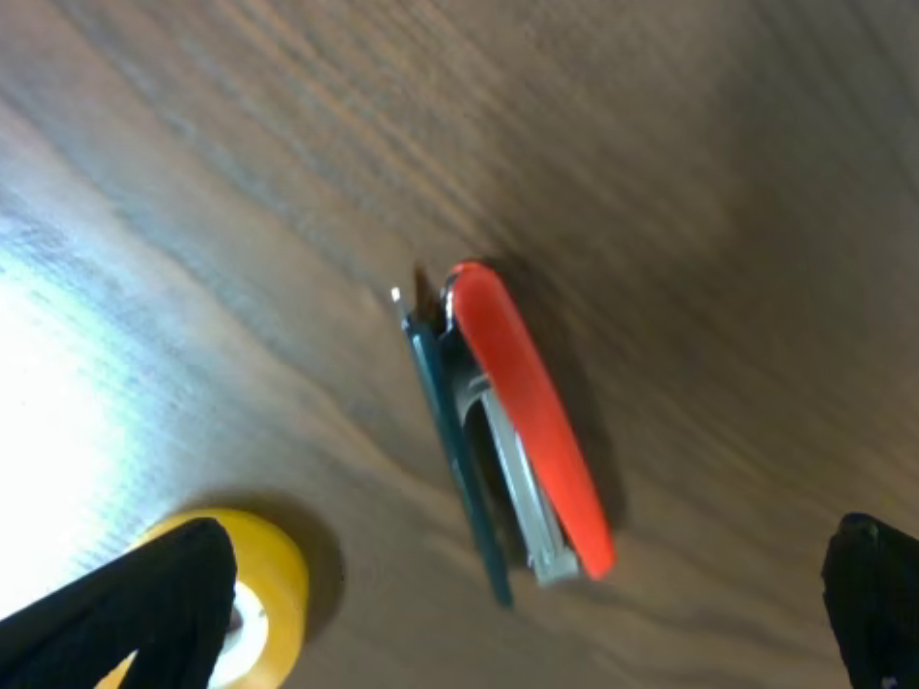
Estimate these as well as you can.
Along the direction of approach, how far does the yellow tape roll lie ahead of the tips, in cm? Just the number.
4.9

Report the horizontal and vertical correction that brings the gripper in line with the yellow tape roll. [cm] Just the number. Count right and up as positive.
-7.2, -7.9

